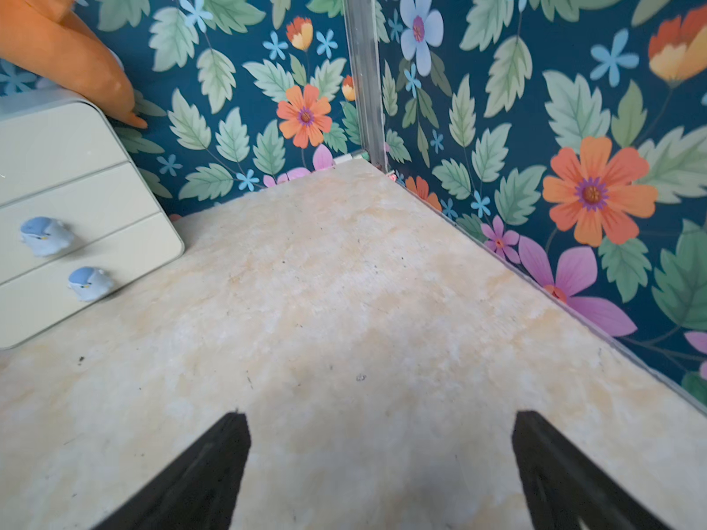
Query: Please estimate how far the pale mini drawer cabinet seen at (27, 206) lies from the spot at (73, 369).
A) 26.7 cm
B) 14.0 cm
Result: B
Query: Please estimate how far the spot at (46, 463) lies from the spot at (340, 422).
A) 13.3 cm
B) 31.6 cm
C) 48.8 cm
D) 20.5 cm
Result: D
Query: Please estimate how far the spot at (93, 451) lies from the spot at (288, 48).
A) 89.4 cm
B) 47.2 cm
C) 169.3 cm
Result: B
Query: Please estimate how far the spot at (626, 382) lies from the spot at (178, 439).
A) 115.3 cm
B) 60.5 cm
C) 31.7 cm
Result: C
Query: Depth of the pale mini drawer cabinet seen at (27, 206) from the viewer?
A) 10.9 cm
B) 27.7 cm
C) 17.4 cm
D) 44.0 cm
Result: B
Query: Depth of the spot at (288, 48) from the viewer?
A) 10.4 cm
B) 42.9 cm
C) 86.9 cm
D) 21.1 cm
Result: B
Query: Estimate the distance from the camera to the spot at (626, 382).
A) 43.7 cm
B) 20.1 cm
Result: B
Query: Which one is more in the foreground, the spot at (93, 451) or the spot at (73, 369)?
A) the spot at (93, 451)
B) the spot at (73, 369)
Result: A
